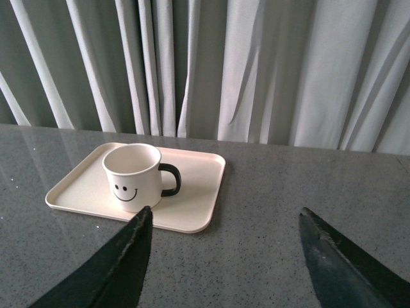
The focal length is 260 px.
| depth at the mug @ (133, 176) | 38 cm |
| axial distance tip to the plate @ (192, 193) | 30 cm |
| TCP lateral offset to the plate @ (192, 193) | left 3 cm |
| the mug @ (133, 176) horizontal side vs hand | left |
